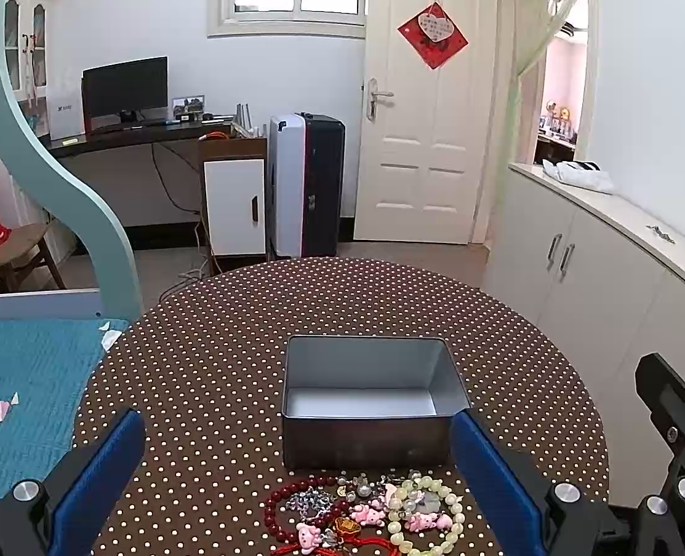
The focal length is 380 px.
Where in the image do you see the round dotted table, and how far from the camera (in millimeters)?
[205, 377], 361 millimeters

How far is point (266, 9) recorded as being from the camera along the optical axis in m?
1.84

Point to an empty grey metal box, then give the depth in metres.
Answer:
(368,402), 0.352 metres

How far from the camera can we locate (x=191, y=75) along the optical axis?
1805 millimetres

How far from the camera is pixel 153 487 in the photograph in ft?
0.79

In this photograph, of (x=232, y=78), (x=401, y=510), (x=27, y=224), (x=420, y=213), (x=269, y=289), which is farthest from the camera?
(x=420, y=213)

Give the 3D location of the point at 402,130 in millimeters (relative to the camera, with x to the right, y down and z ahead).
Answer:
(372, -884, 2139)

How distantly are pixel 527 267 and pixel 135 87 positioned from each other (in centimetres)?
211.2

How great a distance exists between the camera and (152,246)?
2.22 meters

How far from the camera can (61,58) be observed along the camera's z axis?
1477 millimetres

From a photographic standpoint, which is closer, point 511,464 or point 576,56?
point 511,464

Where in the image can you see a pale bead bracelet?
[427,516]

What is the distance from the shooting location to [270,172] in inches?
71.17

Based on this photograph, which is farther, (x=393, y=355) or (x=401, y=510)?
(x=393, y=355)

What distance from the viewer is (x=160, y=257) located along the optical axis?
2.10 meters

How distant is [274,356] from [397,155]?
2.04 meters

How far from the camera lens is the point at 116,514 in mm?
210

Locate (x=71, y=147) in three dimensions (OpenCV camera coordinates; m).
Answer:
(-1.314, -0.688, 1.440)

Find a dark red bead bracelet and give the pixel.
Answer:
(282, 504)

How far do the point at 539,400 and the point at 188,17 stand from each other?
231.5 cm

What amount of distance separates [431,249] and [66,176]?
2.19 meters
